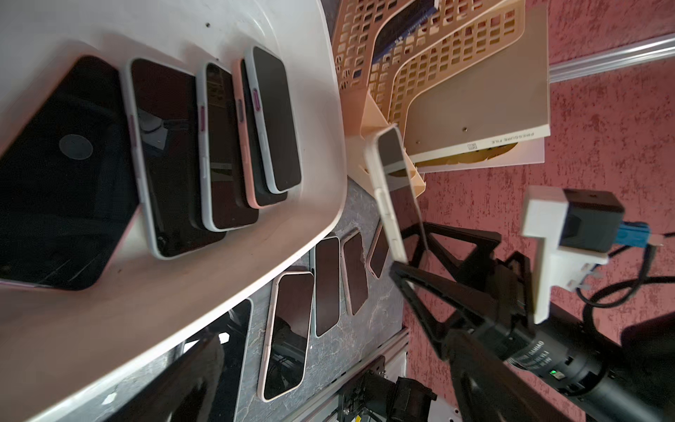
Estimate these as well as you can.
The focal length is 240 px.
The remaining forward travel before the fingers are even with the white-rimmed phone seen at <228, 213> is 150 mm.
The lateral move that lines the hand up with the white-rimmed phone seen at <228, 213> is 108 mm left.
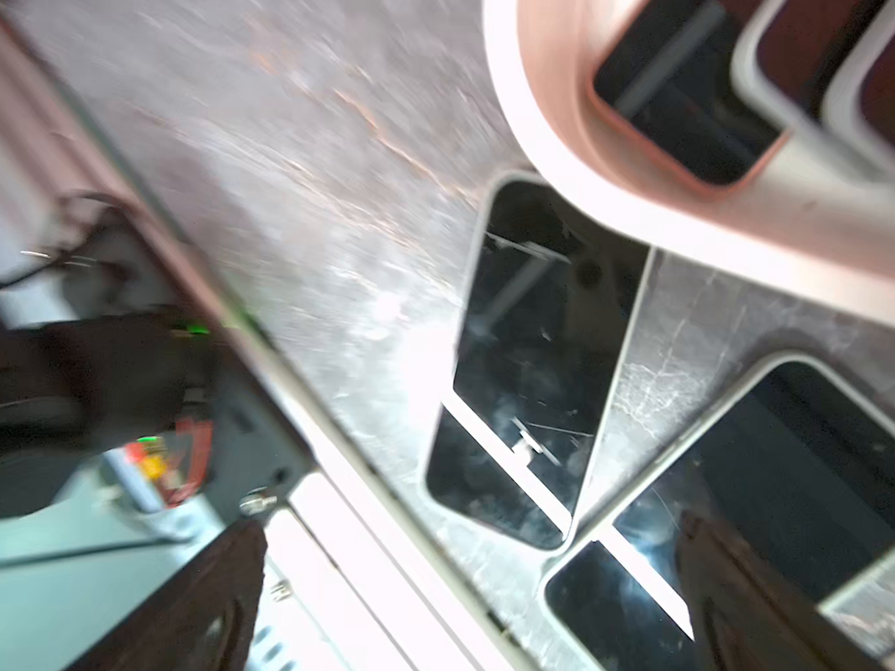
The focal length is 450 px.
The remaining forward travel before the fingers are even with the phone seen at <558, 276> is 120 mm.
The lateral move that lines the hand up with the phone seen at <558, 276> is 41 mm right.
